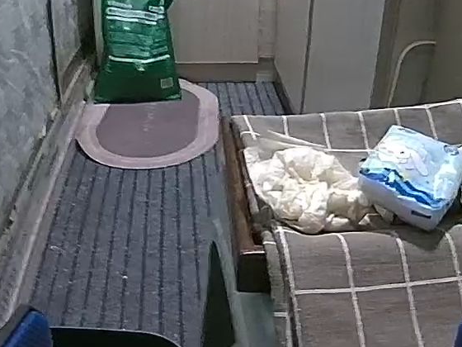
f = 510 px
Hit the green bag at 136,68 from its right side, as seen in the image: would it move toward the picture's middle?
no
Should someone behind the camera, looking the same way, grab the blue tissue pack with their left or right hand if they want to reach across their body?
left
